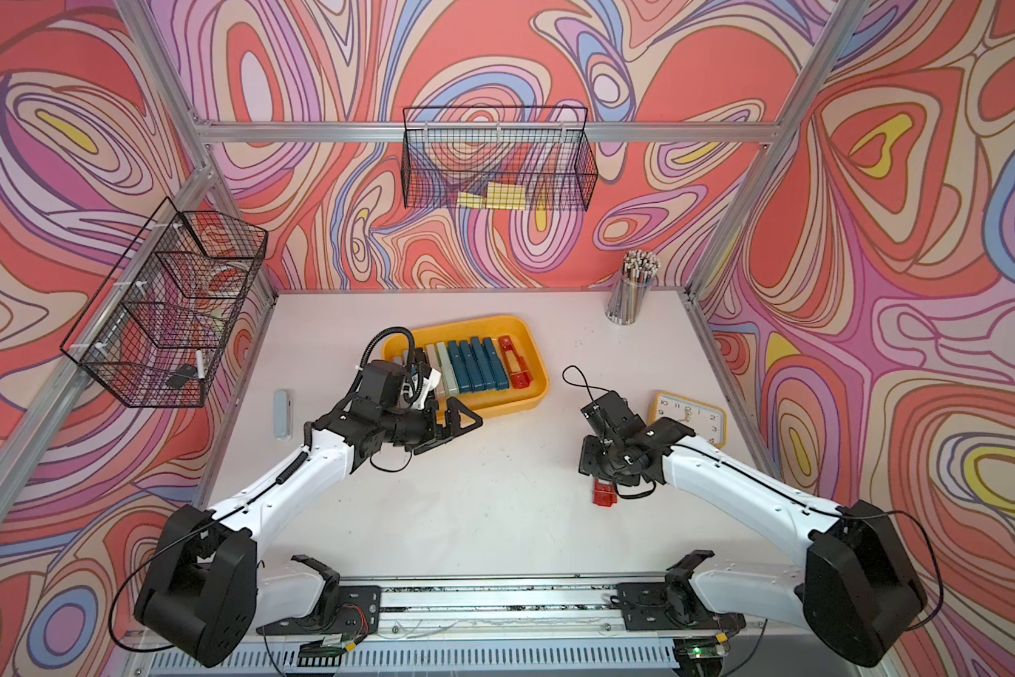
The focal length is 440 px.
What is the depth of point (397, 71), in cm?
85.6
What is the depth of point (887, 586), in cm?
43.1
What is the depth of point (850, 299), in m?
0.757
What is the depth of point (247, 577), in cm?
41.9
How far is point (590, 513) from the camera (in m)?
0.858
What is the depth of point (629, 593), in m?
0.759
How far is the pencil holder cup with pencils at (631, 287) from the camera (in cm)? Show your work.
True size ≈ 19.9 cm
Edge pixels: (617, 323), (645, 251)
Size in the image = √((645 - 617)² + (323 - 251)²) = 77 px
Distance = focal length · true size / size in the image = 440 · 19.9 / 77 = 113.7 cm
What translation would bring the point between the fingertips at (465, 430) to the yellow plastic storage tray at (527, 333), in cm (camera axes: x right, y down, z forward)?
14.7, -17.5, 25.5
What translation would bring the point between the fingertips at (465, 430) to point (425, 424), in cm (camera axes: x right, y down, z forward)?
-6.7, -2.5, -7.3
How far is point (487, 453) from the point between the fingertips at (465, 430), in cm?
16.1
